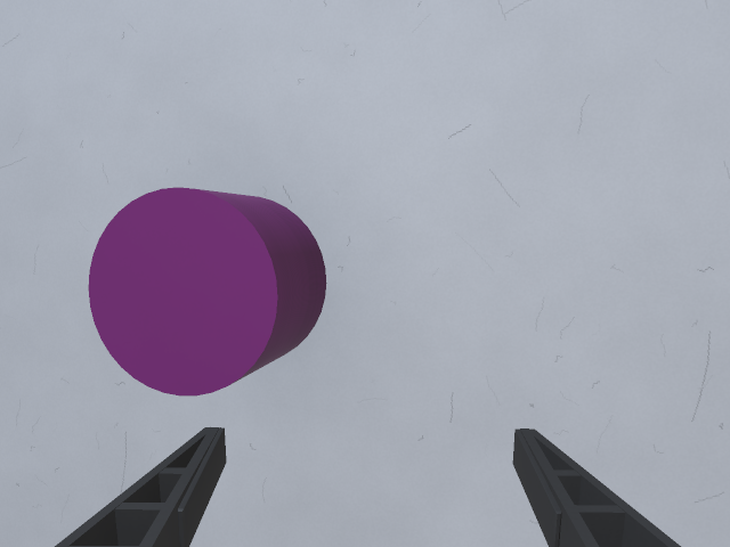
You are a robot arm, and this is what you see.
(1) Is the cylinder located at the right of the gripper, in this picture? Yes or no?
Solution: No.
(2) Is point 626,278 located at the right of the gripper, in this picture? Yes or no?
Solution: Yes.
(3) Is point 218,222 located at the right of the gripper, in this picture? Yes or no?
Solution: No.
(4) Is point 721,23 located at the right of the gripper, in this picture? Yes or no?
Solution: Yes.
